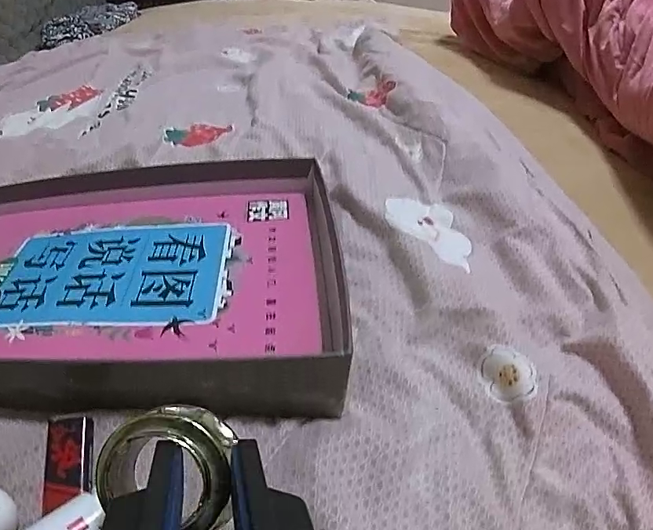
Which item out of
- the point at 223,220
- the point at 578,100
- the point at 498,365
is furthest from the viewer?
the point at 578,100

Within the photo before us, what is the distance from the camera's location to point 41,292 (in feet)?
0.904

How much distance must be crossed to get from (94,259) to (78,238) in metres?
0.041

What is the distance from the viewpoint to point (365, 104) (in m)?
0.577

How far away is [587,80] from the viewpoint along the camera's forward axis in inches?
25.18

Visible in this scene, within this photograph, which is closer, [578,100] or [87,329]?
[87,329]

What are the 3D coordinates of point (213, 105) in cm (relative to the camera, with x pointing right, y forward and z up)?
(-12.8, 55.0, 19.6)

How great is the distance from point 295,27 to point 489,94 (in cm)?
43.5

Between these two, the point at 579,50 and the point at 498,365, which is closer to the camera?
the point at 498,365

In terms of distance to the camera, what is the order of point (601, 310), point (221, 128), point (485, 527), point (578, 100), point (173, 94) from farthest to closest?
point (578, 100) → point (173, 94) → point (221, 128) → point (601, 310) → point (485, 527)

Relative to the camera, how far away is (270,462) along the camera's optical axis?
0.190 metres

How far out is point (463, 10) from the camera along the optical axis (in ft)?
2.974

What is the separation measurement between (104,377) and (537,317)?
251 mm

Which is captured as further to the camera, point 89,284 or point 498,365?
point 89,284

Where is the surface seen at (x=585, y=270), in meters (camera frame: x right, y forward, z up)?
(0.191, 0.317, 0.002)

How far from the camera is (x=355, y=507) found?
168 mm

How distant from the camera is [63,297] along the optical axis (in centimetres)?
27.1

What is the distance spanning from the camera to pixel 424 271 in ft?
0.979

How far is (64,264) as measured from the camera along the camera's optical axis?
0.301 meters

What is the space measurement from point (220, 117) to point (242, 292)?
1.008 ft

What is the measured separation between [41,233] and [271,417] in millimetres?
263

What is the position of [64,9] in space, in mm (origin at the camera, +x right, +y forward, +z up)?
(-780, 1248, 878)

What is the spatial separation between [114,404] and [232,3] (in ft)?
5.248
